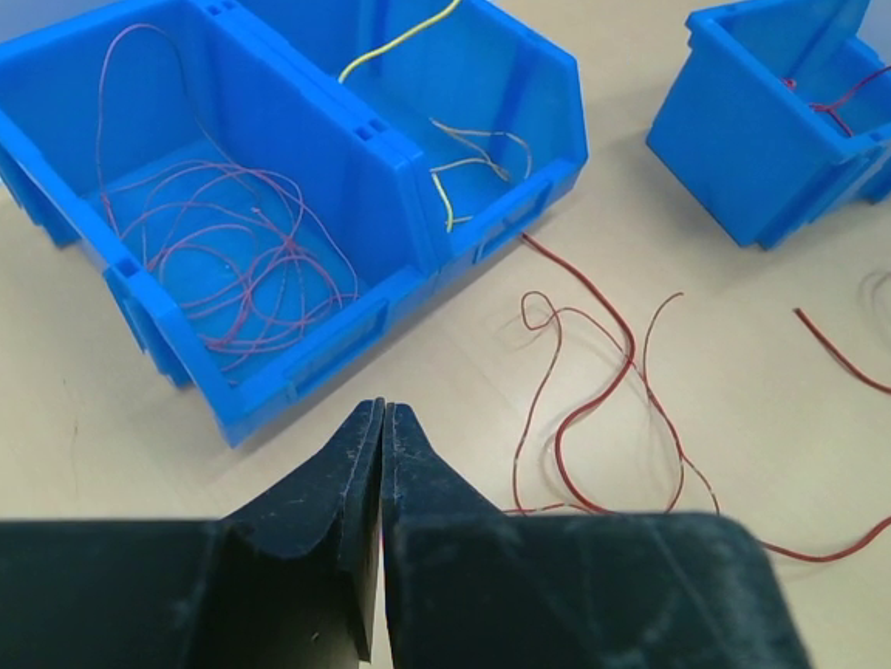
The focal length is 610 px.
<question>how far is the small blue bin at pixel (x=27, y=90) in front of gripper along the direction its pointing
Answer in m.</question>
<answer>0.243 m</answer>
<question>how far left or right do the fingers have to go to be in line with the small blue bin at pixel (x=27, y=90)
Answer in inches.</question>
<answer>8.2 in left</answer>
